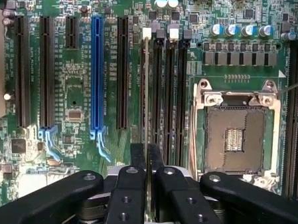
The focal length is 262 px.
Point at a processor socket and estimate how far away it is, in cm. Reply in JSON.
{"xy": [235, 132], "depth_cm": 21.8}
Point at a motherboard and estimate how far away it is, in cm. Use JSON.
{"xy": [78, 15], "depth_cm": 21.0}
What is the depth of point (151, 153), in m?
0.141
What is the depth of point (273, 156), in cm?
22.1
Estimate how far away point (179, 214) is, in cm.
7.9
